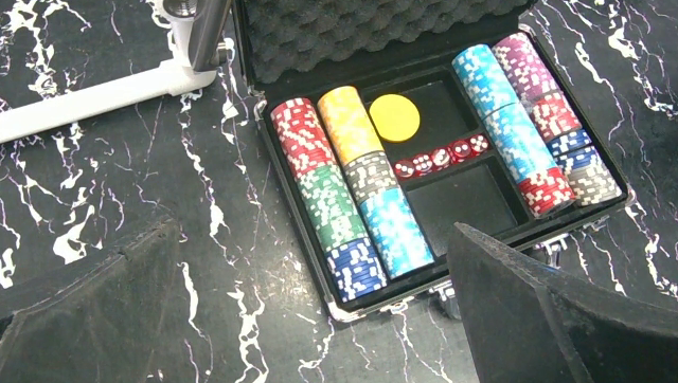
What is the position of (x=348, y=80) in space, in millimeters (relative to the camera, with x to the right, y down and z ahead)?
(8, -102, 421)

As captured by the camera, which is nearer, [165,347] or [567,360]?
[567,360]

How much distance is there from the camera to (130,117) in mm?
424

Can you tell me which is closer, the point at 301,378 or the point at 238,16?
the point at 238,16

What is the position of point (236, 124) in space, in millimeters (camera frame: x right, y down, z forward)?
(-99, -65, 435)

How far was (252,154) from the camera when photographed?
42.7 centimetres

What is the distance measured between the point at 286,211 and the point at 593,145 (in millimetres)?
296

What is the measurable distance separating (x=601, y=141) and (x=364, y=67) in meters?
0.232

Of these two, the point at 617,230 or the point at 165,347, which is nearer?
the point at 165,347

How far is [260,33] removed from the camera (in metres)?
0.348

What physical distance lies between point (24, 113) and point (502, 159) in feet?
1.427

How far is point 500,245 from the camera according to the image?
0.123m

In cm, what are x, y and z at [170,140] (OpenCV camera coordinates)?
(-15.9, -4.8, 42.2)

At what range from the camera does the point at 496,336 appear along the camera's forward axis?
112 mm

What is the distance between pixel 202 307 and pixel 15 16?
1.171 feet

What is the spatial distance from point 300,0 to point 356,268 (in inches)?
8.13

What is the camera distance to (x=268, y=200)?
415mm

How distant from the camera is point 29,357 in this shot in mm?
71

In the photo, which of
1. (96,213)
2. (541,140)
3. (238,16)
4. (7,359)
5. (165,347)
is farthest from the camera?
(541,140)

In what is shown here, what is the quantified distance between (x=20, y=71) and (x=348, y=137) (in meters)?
0.328

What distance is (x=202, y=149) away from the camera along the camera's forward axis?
1.387ft

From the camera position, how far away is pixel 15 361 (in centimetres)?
6.8

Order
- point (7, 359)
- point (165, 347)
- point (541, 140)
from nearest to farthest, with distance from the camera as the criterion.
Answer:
point (7, 359), point (165, 347), point (541, 140)
